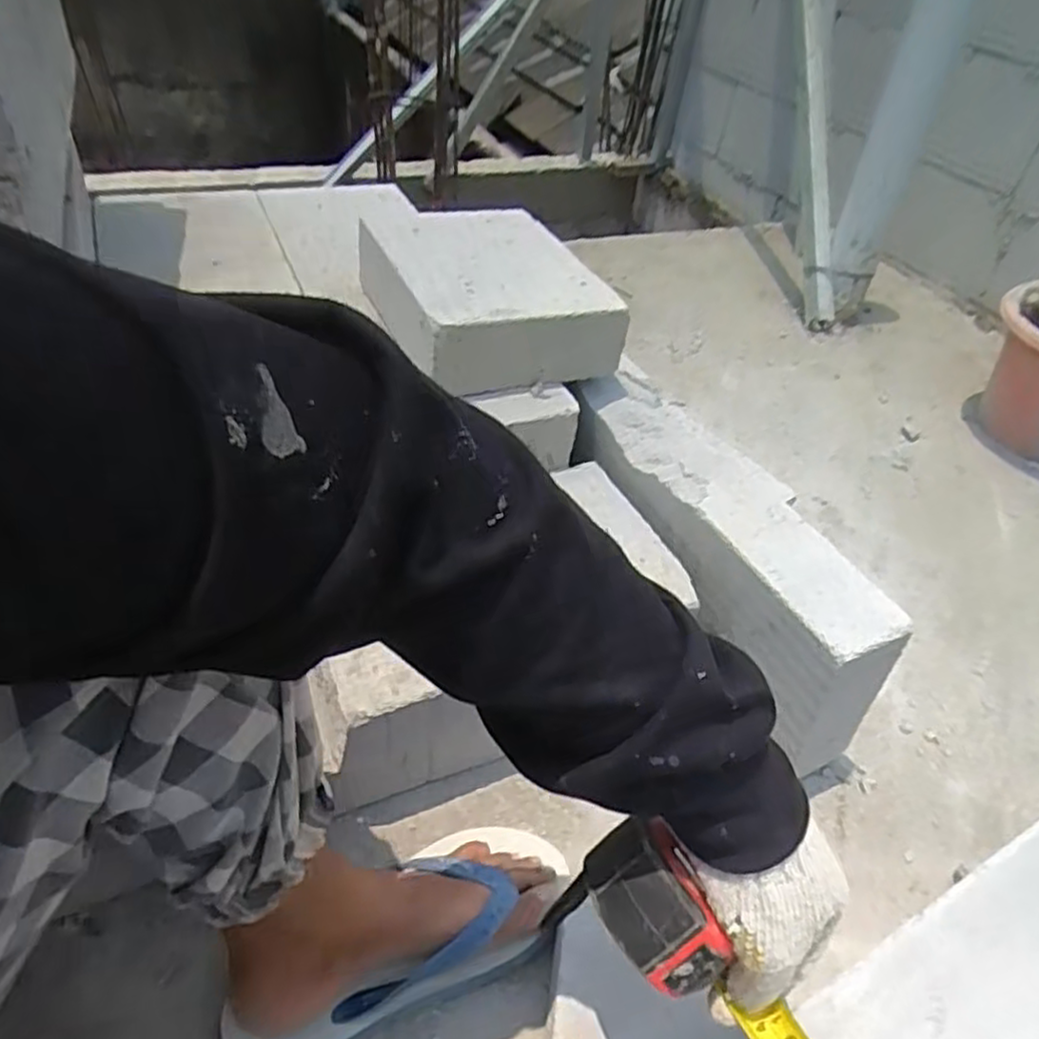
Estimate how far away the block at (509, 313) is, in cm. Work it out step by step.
Edge pixels: (369, 301), (625, 303)
True span ~ 26.2 cm
Apparent span = sqrt((625 - 369)**2 + (303 - 301)**2) = 256 px
Focal length ~ 730 px
Depth = focal length * true span / apparent span = 730 * 26.2 / 256 = 74.7 cm
